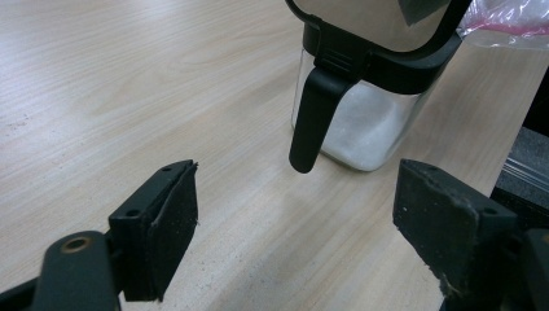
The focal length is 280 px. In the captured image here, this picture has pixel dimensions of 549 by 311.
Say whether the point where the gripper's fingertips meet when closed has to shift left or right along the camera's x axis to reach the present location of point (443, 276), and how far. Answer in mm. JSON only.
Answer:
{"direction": "right", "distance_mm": 37}

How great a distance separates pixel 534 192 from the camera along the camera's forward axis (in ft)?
3.429

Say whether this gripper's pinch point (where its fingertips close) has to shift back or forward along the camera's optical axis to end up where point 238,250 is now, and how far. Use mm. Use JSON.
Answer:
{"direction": "forward", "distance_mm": 33}

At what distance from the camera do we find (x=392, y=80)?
0.129 meters

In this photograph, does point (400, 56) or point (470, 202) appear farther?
point (400, 56)

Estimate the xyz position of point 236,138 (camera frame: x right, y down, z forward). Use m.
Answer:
(-0.027, -0.012, 0.198)

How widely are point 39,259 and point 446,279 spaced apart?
0.566 feet

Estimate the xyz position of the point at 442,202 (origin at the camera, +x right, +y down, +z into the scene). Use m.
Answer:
(0.046, 0.013, 0.076)

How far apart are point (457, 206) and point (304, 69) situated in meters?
0.110

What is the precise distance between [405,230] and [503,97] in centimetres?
24.9

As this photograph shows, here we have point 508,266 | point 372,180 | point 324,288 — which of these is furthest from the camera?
point 372,180

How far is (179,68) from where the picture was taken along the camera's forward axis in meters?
0.248

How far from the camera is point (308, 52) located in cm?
14.5

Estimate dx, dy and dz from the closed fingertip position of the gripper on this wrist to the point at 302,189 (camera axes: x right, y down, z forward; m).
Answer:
(0.008, 0.014, 0.061)

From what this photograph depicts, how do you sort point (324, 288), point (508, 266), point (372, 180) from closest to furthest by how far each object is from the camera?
point (508, 266)
point (324, 288)
point (372, 180)

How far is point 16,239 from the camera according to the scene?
141 millimetres

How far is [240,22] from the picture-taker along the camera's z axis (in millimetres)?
314

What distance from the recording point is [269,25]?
12.40 inches

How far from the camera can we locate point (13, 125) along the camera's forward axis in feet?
0.621

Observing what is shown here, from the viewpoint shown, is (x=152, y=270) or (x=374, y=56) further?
(x=374, y=56)

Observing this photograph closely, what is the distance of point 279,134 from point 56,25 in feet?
0.852

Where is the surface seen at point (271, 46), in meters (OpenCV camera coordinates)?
(-0.004, -0.111, 0.285)

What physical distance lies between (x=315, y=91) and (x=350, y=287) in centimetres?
9.7

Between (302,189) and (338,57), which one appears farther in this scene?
(302,189)

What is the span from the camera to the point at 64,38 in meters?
0.264

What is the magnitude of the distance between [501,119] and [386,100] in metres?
0.165

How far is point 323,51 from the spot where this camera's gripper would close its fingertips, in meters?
0.056
